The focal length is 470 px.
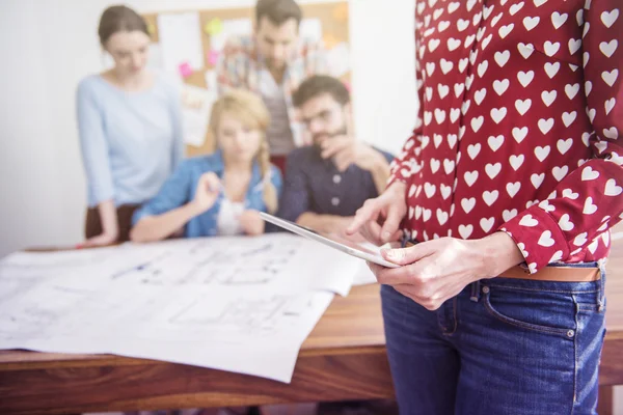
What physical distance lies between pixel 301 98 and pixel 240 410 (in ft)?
2.90

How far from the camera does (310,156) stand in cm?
144

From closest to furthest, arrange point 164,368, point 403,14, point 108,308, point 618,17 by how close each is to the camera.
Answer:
point 618,17, point 164,368, point 108,308, point 403,14

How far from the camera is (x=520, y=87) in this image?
0.52 m

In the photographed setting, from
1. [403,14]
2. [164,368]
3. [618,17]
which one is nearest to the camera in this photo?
[618,17]

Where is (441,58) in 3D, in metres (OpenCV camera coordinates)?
(0.17, -0.19, 0.61)

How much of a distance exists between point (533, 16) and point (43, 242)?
61.7 inches

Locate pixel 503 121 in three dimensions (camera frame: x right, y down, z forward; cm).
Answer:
(22, -10, 54)

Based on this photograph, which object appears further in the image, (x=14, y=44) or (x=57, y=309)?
(x=14, y=44)

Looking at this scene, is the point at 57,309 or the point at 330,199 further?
the point at 330,199

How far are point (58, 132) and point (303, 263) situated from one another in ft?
2.94

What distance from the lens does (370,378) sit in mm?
838

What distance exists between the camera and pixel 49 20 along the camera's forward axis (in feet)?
4.68

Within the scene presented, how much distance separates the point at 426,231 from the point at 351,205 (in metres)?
0.80

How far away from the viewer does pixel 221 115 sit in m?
1.44

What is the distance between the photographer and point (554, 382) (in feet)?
1.68

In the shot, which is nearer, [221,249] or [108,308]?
[108,308]

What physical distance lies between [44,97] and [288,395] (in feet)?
3.99

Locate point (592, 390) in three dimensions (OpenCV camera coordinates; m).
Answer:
(0.32, 0.21, 0.54)

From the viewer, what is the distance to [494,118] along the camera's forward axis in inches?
21.4

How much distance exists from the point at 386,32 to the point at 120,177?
92cm

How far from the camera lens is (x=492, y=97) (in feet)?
1.78

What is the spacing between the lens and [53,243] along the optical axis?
1.55 metres
